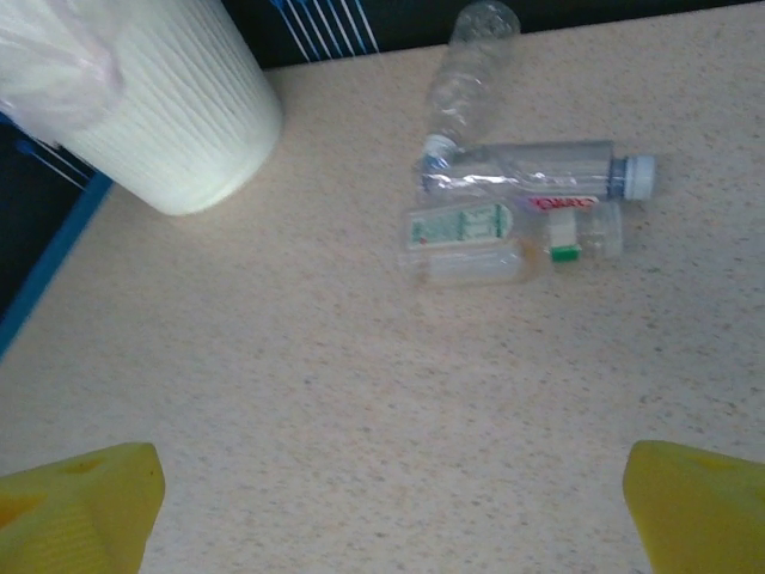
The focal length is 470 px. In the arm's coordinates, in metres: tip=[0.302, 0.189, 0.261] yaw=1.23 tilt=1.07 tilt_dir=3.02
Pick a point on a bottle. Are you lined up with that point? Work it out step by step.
Bottle: at (487, 239)
Going straight down, the gripper lands at: (537, 546)
Offset right in the picture ≈ 0.005 m (measured parallel to the ground, though from here the point appears left of the landing spot)
Offset up in the picture ≈ 0.190 m
Picture right, in the arm's axes = (cos(yaw), sin(yaw)) = (cos(1.23), sin(1.23)) = (0.334, 0.942)
Picture up, in the arm's axes = (-sin(yaw), cos(yaw)) = (-0.942, 0.334)
Move = offset right × picture right + offset up × picture up = 0.005 × (0.334, 0.942) + 0.190 × (-0.942, 0.334) = (-0.177, 0.068) m
Target = tip + move = (0.302, 0.189) + (-0.177, 0.068) = (0.125, 0.257) m
Length of the move = √((-0.177)² + 0.068²) = 0.190 m
Lined up (within 0.02 m)? 0.190 ≥ 0.02, so no
